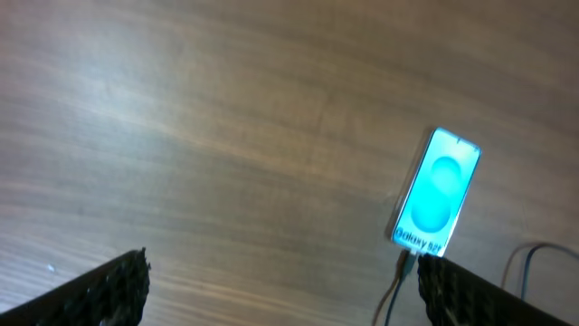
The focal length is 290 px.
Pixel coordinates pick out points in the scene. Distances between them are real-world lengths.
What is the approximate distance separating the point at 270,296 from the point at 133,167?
0.658 ft

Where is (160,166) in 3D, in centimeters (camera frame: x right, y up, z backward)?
(-13.4, -0.2, -30.3)

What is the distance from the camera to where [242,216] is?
1.040 feet

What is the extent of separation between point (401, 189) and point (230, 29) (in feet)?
0.87

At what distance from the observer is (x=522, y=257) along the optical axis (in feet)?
1.24

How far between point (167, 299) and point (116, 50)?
26.2 centimetres

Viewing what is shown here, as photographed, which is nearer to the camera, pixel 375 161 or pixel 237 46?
pixel 237 46

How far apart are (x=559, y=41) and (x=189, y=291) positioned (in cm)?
55.7

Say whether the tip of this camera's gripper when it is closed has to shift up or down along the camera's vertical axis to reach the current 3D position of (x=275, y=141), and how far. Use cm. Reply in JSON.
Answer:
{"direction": "up", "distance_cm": 5.8}

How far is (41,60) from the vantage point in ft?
0.93

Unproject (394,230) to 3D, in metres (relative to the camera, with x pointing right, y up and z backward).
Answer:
(0.122, -0.077, -0.341)

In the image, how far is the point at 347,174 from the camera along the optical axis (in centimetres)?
33.7

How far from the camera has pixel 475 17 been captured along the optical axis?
14.40 inches

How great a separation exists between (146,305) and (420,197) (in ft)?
1.06

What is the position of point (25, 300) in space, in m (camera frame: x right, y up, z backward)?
(-0.256, -0.132, -0.282)

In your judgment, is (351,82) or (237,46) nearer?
(237,46)

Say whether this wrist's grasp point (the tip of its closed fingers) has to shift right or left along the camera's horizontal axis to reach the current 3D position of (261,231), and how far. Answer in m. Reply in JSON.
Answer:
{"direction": "left", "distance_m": 0.031}

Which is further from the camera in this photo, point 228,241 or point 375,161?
point 375,161

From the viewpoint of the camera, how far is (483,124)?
367 mm

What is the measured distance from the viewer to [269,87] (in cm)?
32.2

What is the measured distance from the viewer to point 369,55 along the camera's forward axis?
342 mm

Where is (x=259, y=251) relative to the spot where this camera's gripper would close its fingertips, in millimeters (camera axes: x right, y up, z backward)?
(-33, -61, -225)

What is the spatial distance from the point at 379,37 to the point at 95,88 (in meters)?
0.31

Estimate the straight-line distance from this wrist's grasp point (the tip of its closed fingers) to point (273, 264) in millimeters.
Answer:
241

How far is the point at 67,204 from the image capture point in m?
0.29
